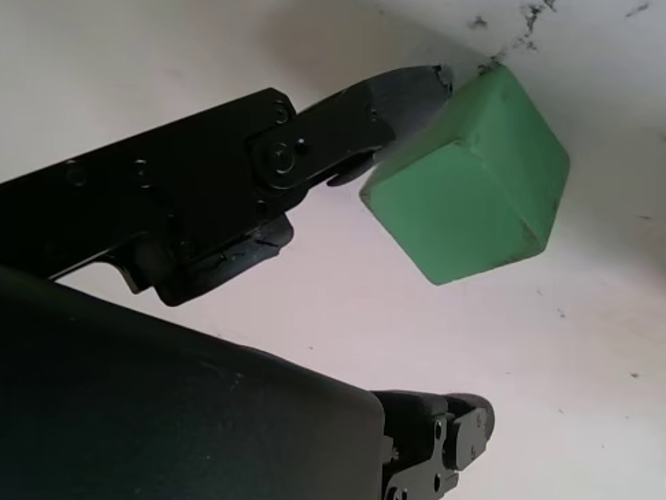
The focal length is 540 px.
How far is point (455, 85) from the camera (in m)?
0.198
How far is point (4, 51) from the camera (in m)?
0.313
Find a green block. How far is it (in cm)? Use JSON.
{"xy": [465, 186], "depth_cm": 16.6}
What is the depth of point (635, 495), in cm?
31.6
